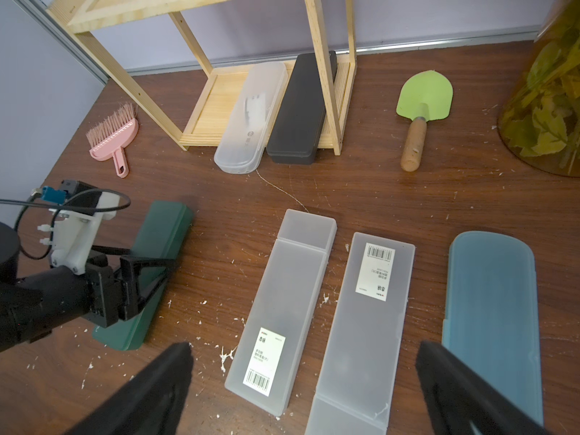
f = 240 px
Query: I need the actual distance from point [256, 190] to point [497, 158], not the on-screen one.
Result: 13.3 inches
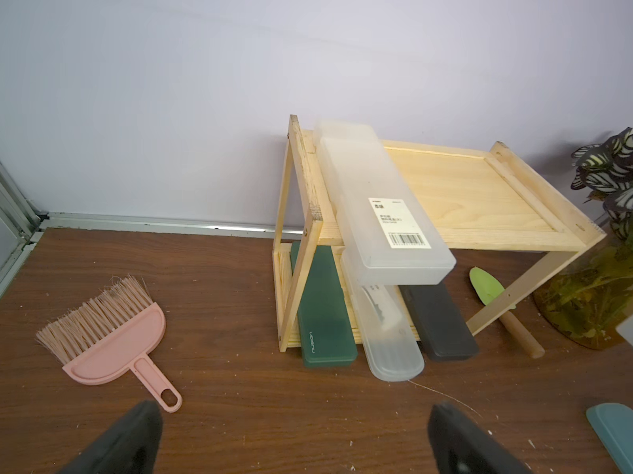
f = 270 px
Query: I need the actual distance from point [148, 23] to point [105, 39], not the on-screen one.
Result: 2.3 inches
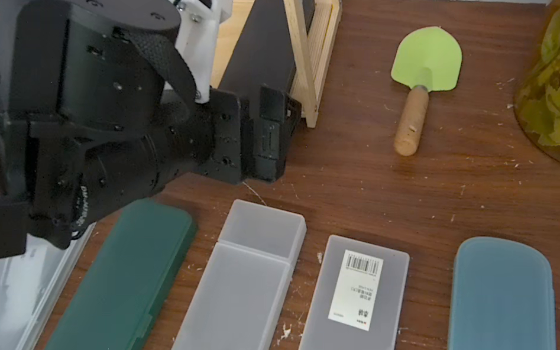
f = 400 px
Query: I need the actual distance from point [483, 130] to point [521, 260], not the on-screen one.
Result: 5.5 inches
